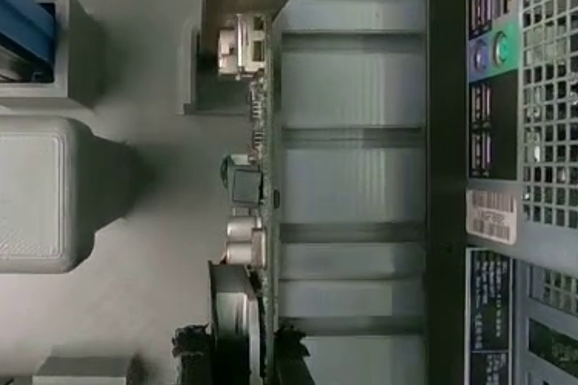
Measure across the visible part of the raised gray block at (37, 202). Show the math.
True size ~ 2.8 cm
Opposite edges: (37, 116), (37, 273)
Size in the image = 273 - 116 = 157 px
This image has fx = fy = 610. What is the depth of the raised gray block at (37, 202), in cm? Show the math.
Depth = focal length * true size / size in the image = 610 * 2.8 / 157 = 10.9 cm
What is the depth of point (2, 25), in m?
0.16
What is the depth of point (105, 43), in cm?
24.9
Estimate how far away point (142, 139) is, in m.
0.25
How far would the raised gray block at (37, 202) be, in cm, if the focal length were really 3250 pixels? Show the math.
Depth = focal length * true size / size in the image = 3250 * 2.8 / 157 = 58.0 cm
